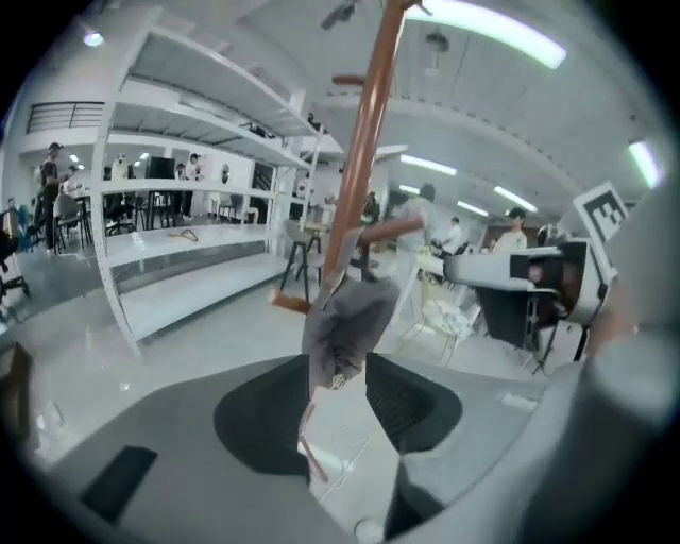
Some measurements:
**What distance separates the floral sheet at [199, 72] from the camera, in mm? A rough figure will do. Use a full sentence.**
I can't see the floral sheet here.

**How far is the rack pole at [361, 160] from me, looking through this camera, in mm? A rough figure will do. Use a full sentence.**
Looking through the camera, the rack pole at [361, 160] is about 161 millimetres away.

